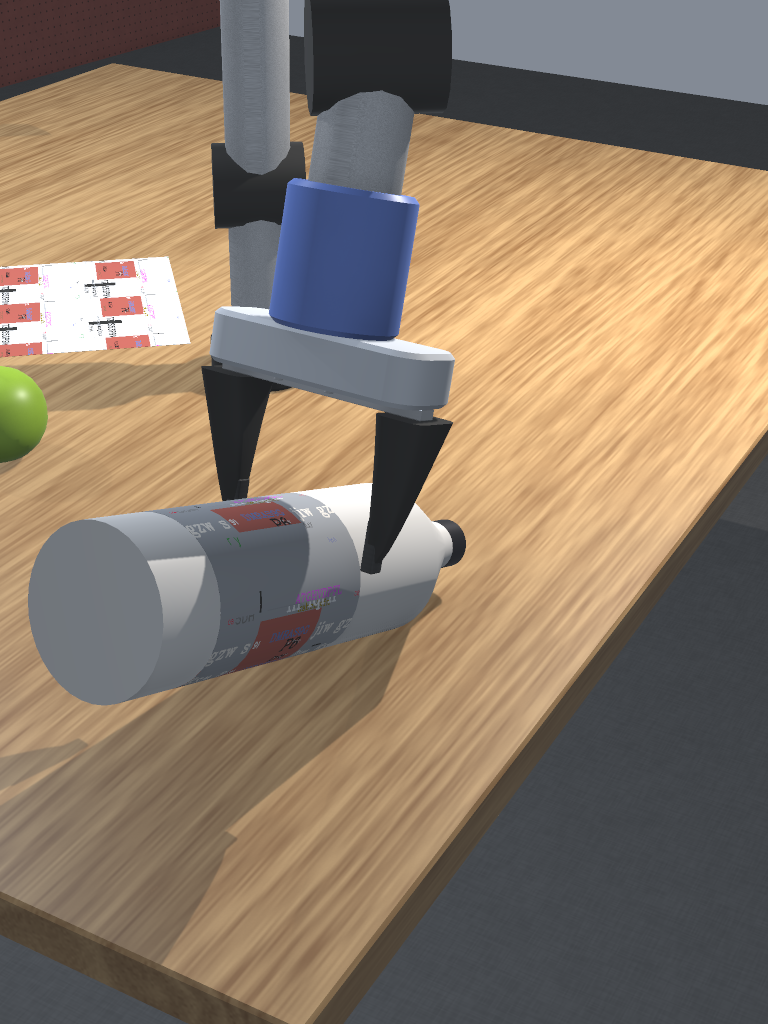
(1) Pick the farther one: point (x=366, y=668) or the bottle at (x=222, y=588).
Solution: Point (x=366, y=668).
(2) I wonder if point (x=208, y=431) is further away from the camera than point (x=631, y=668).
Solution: No.
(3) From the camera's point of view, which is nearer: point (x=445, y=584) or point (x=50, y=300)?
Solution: Point (x=445, y=584).
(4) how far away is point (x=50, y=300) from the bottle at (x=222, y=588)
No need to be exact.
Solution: About 73 centimeters.
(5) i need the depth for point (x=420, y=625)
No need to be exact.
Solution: About 95 centimeters.
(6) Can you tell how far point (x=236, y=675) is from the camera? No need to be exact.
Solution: About 90 centimeters.
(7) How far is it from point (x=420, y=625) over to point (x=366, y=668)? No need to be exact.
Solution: About 6 centimeters.
